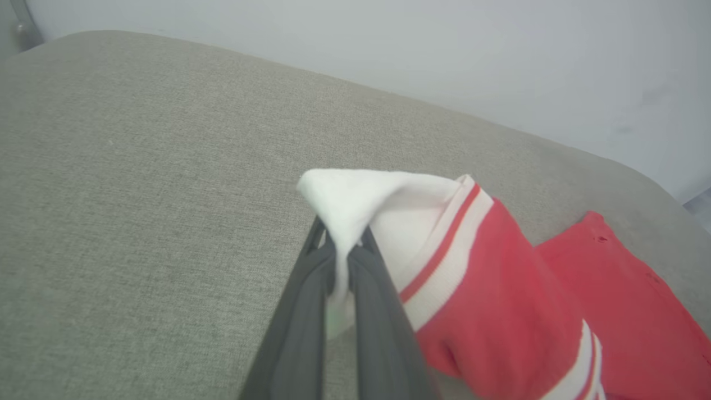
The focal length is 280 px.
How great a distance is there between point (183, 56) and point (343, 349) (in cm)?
39.8

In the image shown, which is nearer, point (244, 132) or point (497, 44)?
point (244, 132)

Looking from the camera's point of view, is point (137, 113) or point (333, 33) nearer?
point (137, 113)

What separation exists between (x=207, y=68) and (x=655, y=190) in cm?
76.9

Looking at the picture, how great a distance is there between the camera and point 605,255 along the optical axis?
28.6cm

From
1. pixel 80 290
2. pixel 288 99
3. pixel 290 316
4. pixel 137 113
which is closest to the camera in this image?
pixel 290 316

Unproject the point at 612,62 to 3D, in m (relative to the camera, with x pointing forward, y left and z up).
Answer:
(0.574, -0.568, 0.303)

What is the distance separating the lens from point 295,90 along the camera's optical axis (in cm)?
35.5

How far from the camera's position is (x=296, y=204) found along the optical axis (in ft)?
0.737

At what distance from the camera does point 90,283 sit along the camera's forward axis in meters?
0.154

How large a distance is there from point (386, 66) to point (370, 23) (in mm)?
93

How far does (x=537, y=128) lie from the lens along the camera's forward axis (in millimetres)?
695

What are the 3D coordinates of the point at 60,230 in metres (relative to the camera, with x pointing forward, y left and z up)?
(0.165, 0.185, -0.020)

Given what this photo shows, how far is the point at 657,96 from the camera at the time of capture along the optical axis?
0.627 metres

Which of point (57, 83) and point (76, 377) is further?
point (57, 83)

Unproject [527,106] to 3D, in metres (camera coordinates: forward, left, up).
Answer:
(0.654, -0.414, 0.226)

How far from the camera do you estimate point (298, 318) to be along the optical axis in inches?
2.42

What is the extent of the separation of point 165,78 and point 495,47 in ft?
1.958

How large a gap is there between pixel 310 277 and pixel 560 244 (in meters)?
0.311

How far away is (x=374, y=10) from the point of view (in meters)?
0.516

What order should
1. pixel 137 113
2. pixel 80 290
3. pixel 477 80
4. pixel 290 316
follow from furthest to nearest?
pixel 477 80 → pixel 137 113 → pixel 80 290 → pixel 290 316

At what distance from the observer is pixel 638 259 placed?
30.1 centimetres

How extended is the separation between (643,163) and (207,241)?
43.86 inches
